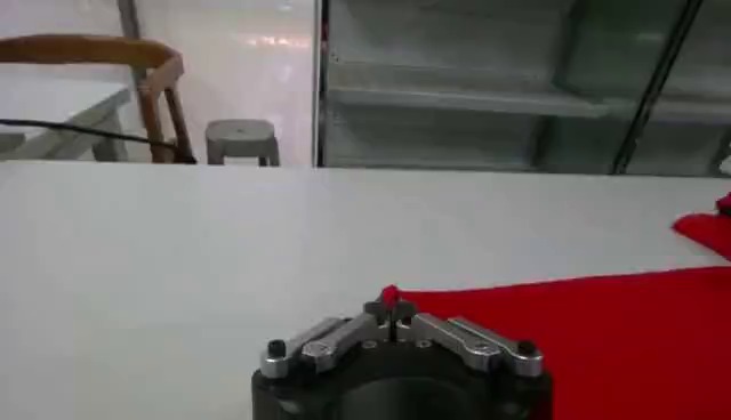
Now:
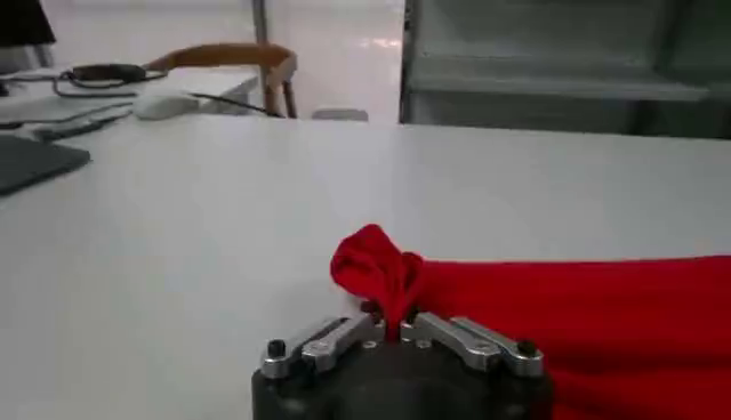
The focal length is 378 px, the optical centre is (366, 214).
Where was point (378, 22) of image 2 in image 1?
[278, 21]
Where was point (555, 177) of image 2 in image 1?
[588, 254]
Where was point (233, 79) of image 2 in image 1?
[91, 92]
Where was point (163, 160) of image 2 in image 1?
out of view
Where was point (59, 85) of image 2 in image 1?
out of view
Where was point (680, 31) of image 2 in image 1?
[572, 49]
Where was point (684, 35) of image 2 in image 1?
[577, 53]
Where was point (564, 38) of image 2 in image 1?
[475, 49]
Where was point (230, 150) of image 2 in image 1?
[87, 240]
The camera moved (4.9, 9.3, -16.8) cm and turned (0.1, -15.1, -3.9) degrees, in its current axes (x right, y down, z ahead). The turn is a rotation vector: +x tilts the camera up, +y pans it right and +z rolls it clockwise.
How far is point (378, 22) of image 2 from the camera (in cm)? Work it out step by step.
Same point in image 1: (278, 21)
Lens distortion: small
Without the rotation = (278, 21) rotated by (-0.1, 15.1, 3.9) degrees = (392, 24)
Shift in x = 392 - 378 = 14 px
Pixels from centre = 392 - 366 = 26 px
Depth = (focal length × move right - pixels from centre × move ahead) / shift = (378 × 4.9 - 26 × (-16.8)) / 14 = (1852.2 - (-436.8)) / 14 = 2289 / 14 = 163.5 cm
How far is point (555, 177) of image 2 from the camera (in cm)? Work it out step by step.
Same point in image 1: (588, 254)
Lens distortion: small
Without the rotation = (588, 254) rotated by (-0.1, 15.1, 3.9) degrees = (747, 286)
Shift in x = 747 - 555 = 192 px
Pixels from centre = 747 - 366 = 381 px
Depth = (focal length × move right - pixels from centre × move ahead) / shift = (378 × 4.9 - 381 × (-16.8)) / 192 = (1852.2 - (-6400.8)) / 192 = 8253 / 192 = 43.0 cm
